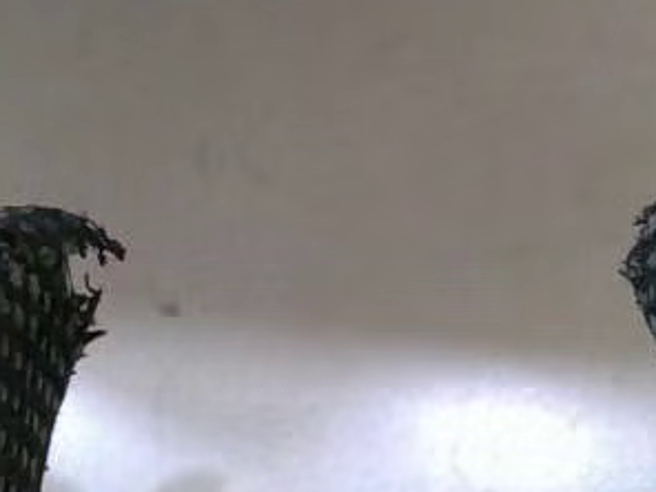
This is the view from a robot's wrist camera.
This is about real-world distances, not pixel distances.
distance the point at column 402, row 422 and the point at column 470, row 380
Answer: Approximately 3.8 cm
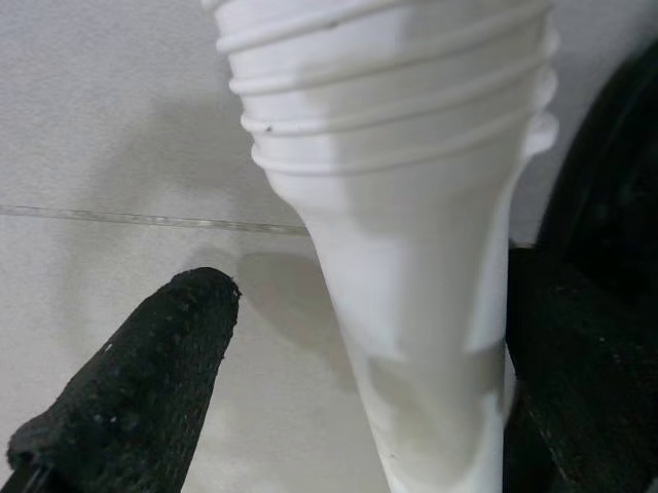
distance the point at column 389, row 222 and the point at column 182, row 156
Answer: Approximately 6.0 cm
